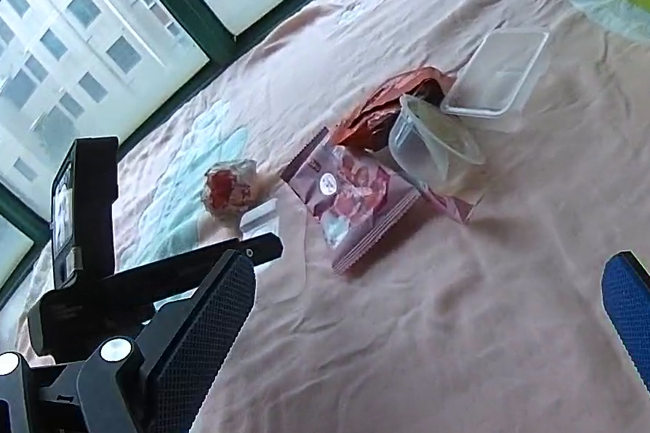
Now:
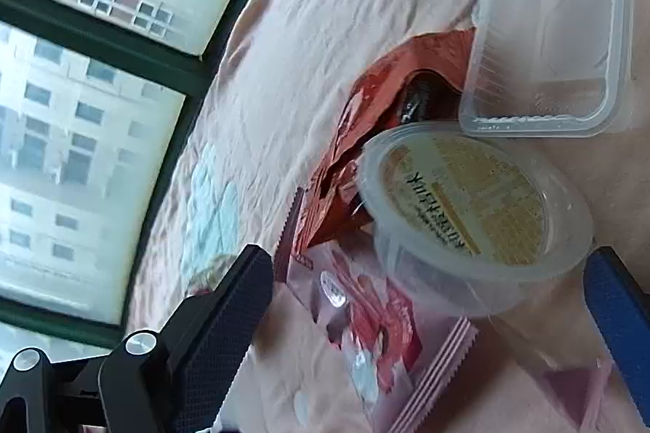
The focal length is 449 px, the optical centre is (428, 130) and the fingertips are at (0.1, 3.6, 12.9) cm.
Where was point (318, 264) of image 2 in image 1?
[325, 168]
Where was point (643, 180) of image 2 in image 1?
[513, 151]
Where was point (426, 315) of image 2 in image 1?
[396, 185]
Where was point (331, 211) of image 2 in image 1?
[358, 131]
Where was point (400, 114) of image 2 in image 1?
[415, 95]
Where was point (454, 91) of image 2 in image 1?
[442, 94]
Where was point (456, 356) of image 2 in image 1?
[402, 210]
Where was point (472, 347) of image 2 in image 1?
[413, 205]
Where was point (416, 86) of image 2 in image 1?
[426, 85]
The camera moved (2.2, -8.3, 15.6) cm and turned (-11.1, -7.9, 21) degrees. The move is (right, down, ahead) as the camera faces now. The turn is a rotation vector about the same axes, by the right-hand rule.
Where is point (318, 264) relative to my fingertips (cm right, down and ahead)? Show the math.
In image 1: (325, 168)
Lens distortion: small
With the camera's turn undone = (325, 168) rotated by (11.1, 7.9, -21) degrees = (392, 105)
Parallax in y = 105 - 264 = -159 px
Pixels from centre = 105 - 130 = -25 px
Depth = (focal length * move down - pixels from centre * move ahead) / parallax = (449 * (-8.3) - (-25) * 15.6) / (-159) = (-3726.7 - (-390)) / (-159) = -3336.7 / (-159) = 21.0 cm
Right of the camera ~ -5.4 cm
Down from the camera ~ 6.6 cm
From the fingertips = (right, down, depth) - fingertips = (-5.4, 6.6, 21.0) - (0.1, 3.6, 12.9) = (-5.5, 3.0, 8.1) cm
Between the fingers? no
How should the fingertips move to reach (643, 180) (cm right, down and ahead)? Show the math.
In image 1: (513, 151)
Lens distortion: significant, but it mostly cancels in the depth
With the camera's turn undone = (513, 151) rotated by (11.1, 7.9, -21) degrees = (566, 19)
Parallax in y = 19 - 180 = -161 px
Pixels from centre = 19 - 130 = -111 px
Depth = (focal length * move down - pixels from centre * move ahead) / parallax = (449 * (-8.3) - (-111) * 15.6) / (-161) = (-3726.7 - (-1731.6)) / (-161) = -1995.1 / (-161) = 12.4 cm
Right of the camera ~ 6.5 cm
Down from the camera ~ 1.5 cm
From the fingertips = (right, down, depth) - fingertips = (6.5, 1.5, 12.4) - (0.1, 3.6, 12.9) = (6.4, -2.1, -0.5) cm
Between the fingers? no
